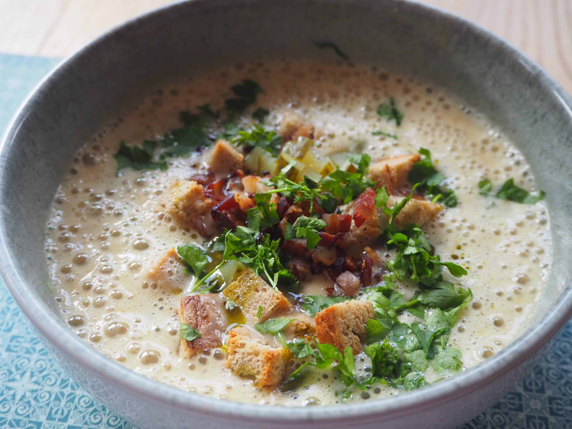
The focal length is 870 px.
[request] Q: distance between the chopped parsley located at (x=511, y=192) and the surface at (x=532, y=45) (cm)?
[reply] 9.2cm
[request] From the camera, how far is the chopped parsley located at (x=511, y=192) (cm)?
[reply] 27.3cm
[request] What's the z-distance of the parsley leaf located at (x=431, y=180) from the camera (cm)?
[reply] 27.4cm
[request] Checking: how far is the surface at (x=501, y=244) from the toasted bread cube located at (x=255, y=297) (cm)?
[reply] 7.7cm
[request] Straight-line distance, the crispy bacon bit located at (x=364, y=206) to the parsley leaf located at (x=431, y=180) (cm)?
[reply] 3.4cm
